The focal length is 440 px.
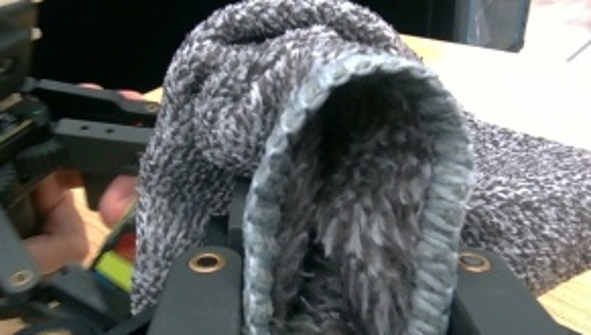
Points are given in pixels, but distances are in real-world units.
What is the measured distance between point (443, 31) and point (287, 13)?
1595 millimetres

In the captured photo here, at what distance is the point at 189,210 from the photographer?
8.7 centimetres

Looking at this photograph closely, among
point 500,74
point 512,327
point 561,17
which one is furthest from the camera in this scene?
point 561,17

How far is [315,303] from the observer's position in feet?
0.26

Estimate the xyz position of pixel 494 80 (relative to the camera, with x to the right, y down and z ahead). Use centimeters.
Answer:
(20.4, -9.0, 46.1)

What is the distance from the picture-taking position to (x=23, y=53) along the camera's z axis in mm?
150

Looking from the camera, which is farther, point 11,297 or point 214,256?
point 11,297

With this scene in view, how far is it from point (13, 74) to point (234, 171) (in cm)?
11.9

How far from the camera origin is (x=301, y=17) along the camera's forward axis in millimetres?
77

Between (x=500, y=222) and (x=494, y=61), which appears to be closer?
(x=500, y=222)

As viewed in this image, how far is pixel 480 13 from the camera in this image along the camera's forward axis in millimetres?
1763

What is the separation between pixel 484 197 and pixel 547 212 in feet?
0.05

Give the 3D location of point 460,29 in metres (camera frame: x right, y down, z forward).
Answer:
(0.578, -0.488, 1.578)

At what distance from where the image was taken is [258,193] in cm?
6.4

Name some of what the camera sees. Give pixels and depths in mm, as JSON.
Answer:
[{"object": "cloth", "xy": [336, 175], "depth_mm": 77}]

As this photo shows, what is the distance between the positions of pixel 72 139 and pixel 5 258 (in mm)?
54

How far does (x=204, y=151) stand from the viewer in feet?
0.27

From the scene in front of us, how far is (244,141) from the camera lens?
0.251 feet
